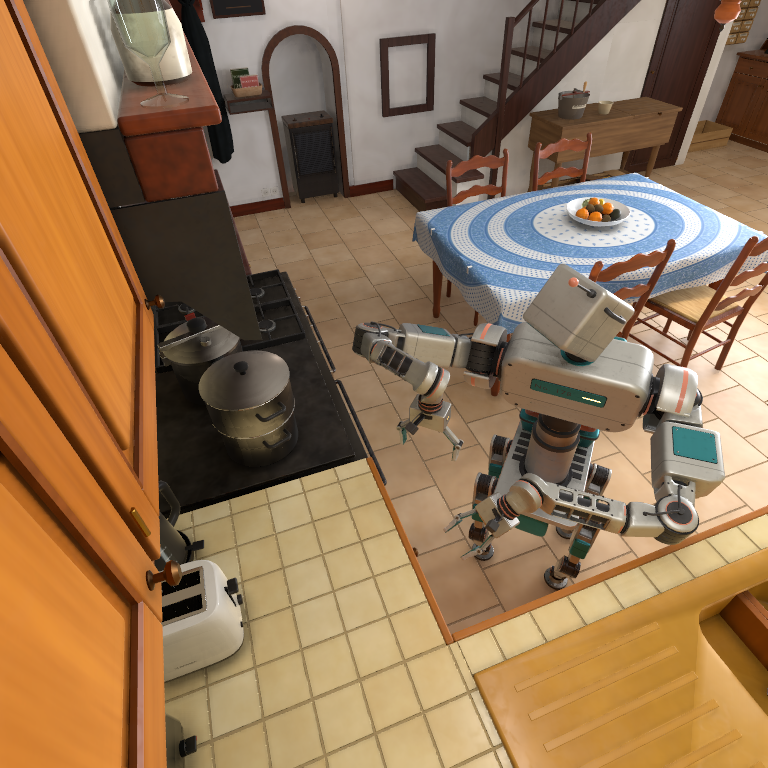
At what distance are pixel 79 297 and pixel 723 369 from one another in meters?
3.559

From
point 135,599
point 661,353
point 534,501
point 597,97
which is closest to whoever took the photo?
point 135,599

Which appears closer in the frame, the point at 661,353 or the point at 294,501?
the point at 294,501

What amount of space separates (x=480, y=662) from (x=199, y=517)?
82.8cm

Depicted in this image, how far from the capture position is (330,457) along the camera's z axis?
60.98 inches

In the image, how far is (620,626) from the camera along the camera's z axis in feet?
3.731

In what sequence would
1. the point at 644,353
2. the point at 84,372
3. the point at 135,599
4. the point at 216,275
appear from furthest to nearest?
1. the point at 644,353
2. the point at 216,275
3. the point at 84,372
4. the point at 135,599

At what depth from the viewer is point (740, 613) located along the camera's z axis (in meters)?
1.238

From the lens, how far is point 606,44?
4.571m

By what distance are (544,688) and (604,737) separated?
0.130m

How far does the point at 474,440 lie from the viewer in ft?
9.100

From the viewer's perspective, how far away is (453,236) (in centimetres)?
295.7

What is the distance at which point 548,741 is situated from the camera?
0.981 meters

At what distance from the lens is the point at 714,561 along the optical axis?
1254 mm

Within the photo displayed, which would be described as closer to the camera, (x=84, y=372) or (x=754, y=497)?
(x=84, y=372)

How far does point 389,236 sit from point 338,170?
4.072 ft

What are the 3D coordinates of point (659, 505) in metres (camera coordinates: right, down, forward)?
(0.660, 0.291, 1.197)

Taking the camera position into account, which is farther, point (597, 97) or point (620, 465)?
point (597, 97)

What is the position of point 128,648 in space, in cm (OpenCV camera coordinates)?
(-23.9, 24.7, 46.7)

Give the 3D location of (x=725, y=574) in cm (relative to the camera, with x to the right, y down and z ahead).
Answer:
(83.2, 46.4, 121.8)

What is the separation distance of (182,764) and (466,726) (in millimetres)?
554

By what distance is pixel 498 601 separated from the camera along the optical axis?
2110 mm

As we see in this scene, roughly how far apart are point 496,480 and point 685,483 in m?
0.790
